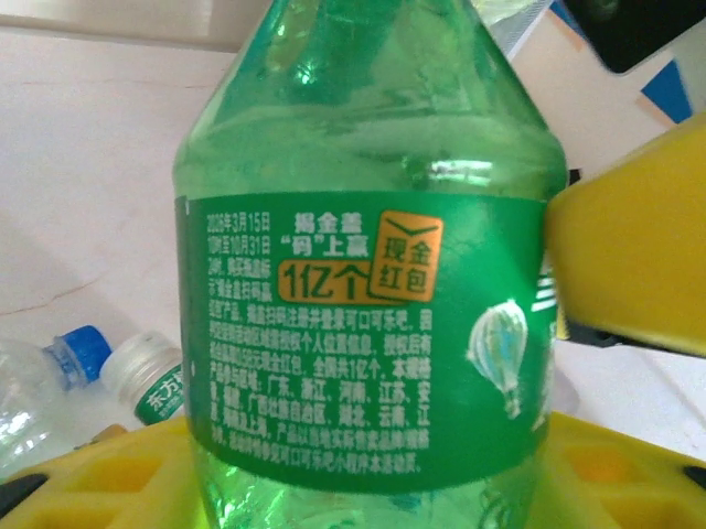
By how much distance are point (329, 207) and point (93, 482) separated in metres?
0.055

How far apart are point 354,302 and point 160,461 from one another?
0.044 meters

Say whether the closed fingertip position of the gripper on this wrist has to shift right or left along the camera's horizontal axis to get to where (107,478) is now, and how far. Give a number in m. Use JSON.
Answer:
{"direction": "left", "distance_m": 0.039}

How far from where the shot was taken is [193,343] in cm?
6.1

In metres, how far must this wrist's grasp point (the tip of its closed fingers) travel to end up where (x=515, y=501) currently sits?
0.040

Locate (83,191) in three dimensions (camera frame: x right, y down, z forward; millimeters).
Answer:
(-204, -55, 325)

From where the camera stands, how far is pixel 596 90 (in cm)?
64.6

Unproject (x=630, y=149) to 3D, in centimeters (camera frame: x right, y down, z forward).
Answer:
(40.2, -16.6, 62.4)

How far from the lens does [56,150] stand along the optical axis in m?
0.337

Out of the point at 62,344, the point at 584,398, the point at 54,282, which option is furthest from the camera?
the point at 584,398

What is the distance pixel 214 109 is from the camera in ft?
0.205

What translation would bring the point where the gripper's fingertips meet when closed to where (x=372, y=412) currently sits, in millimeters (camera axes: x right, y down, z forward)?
(1, -18, -43)

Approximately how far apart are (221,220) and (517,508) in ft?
0.187

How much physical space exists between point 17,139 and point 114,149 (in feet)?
0.215

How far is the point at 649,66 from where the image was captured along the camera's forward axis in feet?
1.929

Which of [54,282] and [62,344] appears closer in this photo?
[62,344]

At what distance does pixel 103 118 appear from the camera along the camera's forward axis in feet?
1.227

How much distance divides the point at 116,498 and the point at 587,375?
0.447m

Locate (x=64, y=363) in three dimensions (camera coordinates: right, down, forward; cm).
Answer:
(-14.9, 5.1, 22.1)

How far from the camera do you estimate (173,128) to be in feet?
1.308

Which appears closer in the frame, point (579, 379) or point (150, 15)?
point (579, 379)

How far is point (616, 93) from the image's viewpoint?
62.5 cm

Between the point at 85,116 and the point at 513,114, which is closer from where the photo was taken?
the point at 513,114

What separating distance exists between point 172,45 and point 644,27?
19.72 inches

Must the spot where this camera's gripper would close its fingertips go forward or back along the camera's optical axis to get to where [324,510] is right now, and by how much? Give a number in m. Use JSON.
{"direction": "back", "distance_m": 0.040}

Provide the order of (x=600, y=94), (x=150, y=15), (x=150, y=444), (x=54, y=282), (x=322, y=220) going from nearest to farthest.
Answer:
1. (x=322, y=220)
2. (x=150, y=444)
3. (x=54, y=282)
4. (x=150, y=15)
5. (x=600, y=94)

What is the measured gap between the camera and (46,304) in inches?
10.60
